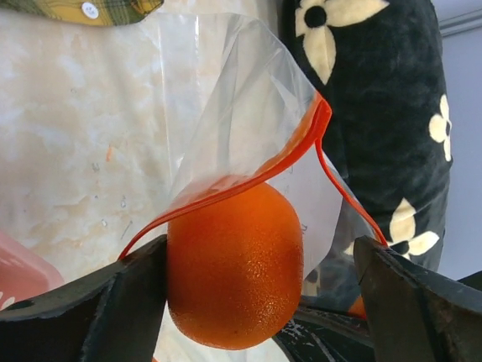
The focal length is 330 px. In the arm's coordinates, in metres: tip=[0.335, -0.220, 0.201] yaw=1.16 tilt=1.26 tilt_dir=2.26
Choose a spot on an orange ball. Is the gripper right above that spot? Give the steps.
Orange ball: pixel (233, 264)
Spot straight below the gripper: (265, 244)
Error right in the picture ≈ -0.030 m
Error up in the picture ≈ -0.007 m
Picture right, in the arm's axes = (cos(yaw), sin(yaw)) = (cos(1.16), sin(1.16)) = (0.399, 0.917)
Picture up, in the arm's axes = (-sin(yaw), cos(yaw)) = (-0.917, 0.399)
Move = error right × picture right + error up × picture up = -0.030 × (0.399, 0.917) + (-0.007) × (-0.917, 0.399) = (-0.006, -0.030) m
New position = tip + move = (0.335, -0.220) + (-0.006, -0.030) = (0.329, -0.250) m
Length of the move = √((-0.006)² + (-0.030)²) = 0.031 m
Lined up (within 0.02 m)? 0.031 ≥ 0.02, so no
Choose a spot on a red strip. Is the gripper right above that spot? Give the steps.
Red strip: pixel (267, 172)
Spot straight below the gripper: (265, 244)
Error right in the picture ≈ -0.020 m
Error up in the picture ≈ 0.027 m
Picture right, in the arm's axes = (cos(yaw), sin(yaw)) = (cos(1.16), sin(1.16)) = (0.399, 0.917)
Picture up, in the arm's axes = (-sin(yaw), cos(yaw)) = (-0.917, 0.399)
Move = error right × picture right + error up × picture up = -0.020 × (0.399, 0.917) + 0.027 × (-0.917, 0.399) = (-0.033, -0.008) m
New position = tip + move = (0.335, -0.220) + (-0.033, -0.008) = (0.302, -0.228) m
Length of the move = √((-0.033)² + (-0.008)²) = 0.034 m
Lined up (within 0.02 m)? 0.034 ≥ 0.02, so no
